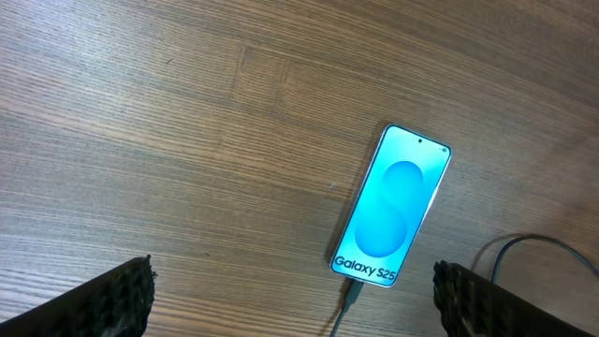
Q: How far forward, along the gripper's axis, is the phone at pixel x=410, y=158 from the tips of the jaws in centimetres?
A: About 17.9 centimetres.
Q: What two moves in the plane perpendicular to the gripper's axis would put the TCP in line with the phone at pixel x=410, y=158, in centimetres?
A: Right: 10.0 centimetres / down: 3.9 centimetres.
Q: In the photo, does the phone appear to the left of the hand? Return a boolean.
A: False
